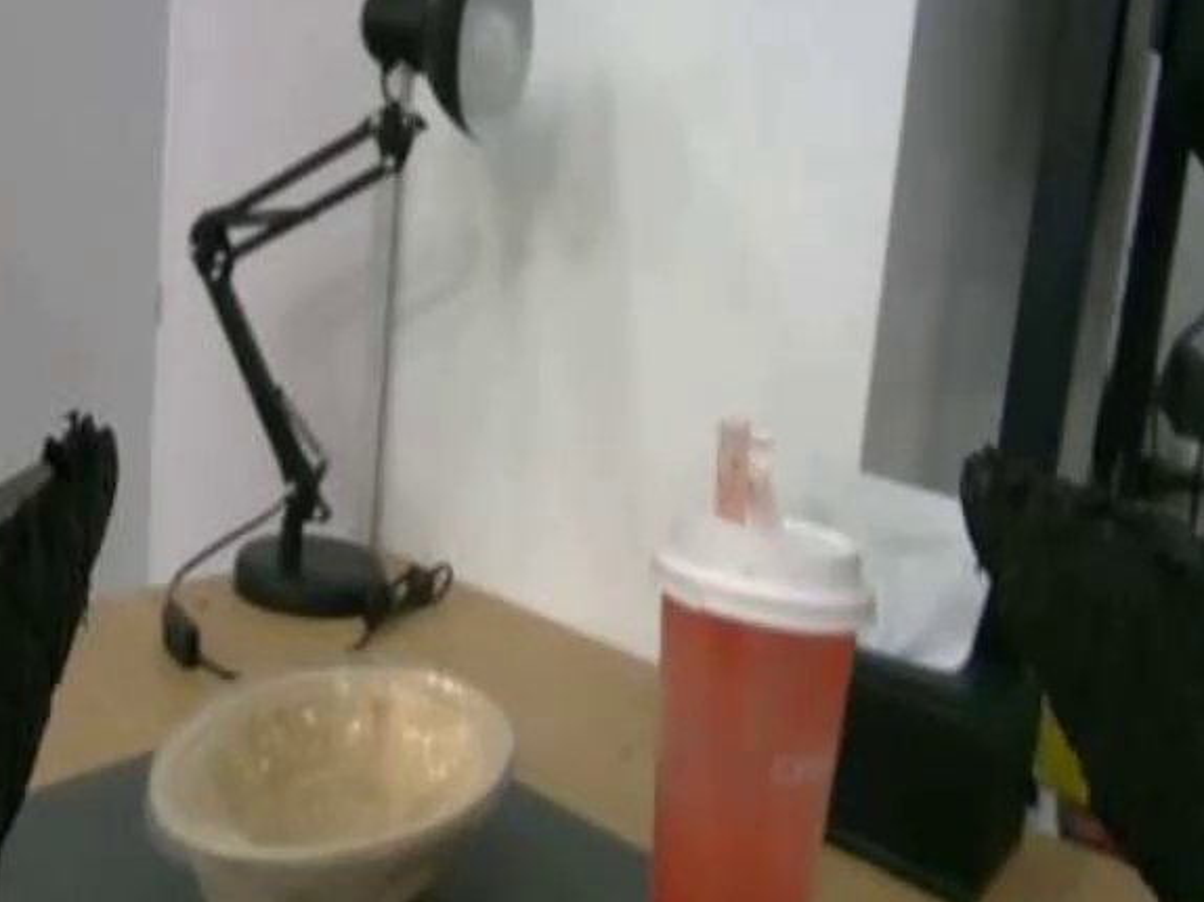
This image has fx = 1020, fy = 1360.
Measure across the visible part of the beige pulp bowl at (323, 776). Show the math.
Physical span: about 13.6 cm
Opposite edges: (248, 683), (418, 894)
Span in the image = sqrt((418 - 248)^2 + (894 - 683)^2) = 271 px
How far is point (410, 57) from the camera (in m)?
0.867
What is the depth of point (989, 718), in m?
0.604
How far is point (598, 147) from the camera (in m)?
0.953
